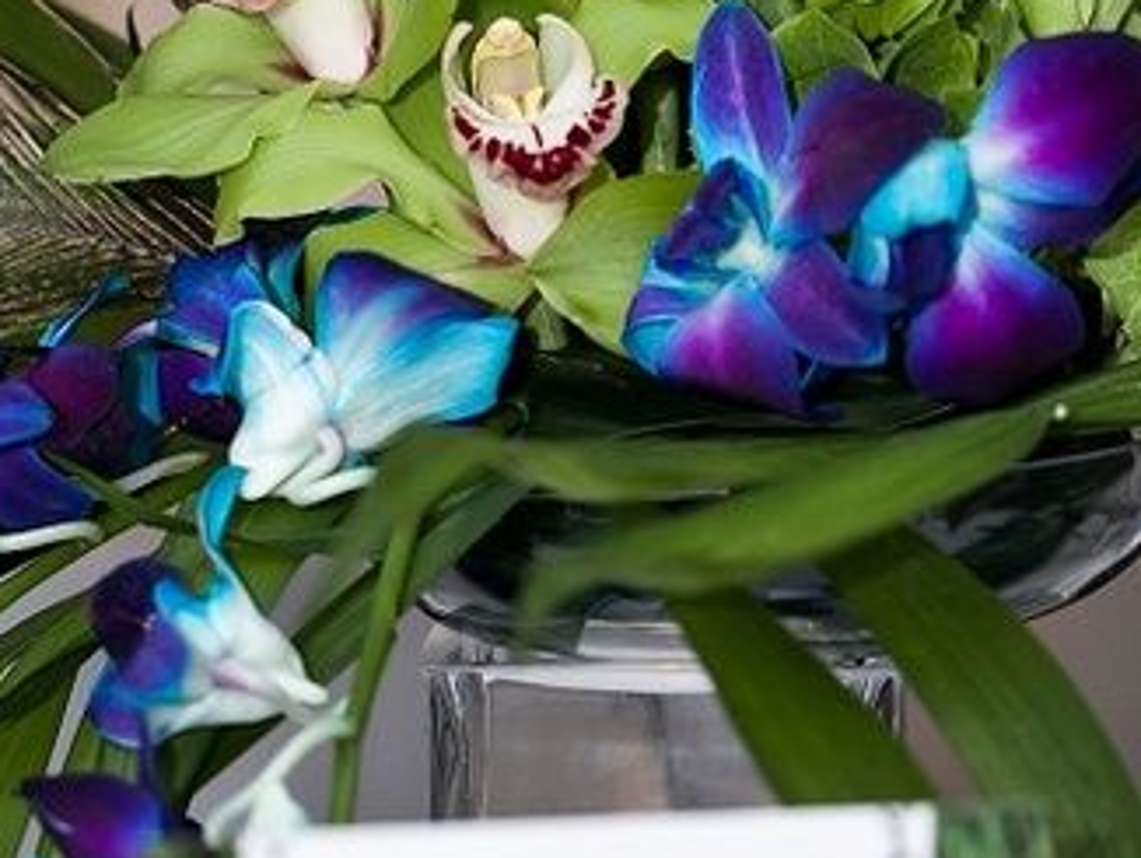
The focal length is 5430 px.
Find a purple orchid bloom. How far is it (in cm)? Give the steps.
Position in the image: (771, 222)
Opposite edges: (733, 397), (764, 29)
Size in the image = sqrt((764 - 733)^2 + (397 - 29)^2) = 369 px
Physical size: about 7.2 cm
Distance = focal length * physical size / size in the image = 5430 * 7.2 / 369 = 106.0 cm
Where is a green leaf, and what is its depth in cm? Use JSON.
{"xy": [1062, 782], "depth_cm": 102.4}
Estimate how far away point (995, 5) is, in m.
1.16
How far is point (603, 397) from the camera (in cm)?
117.0
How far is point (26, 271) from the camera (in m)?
1.28
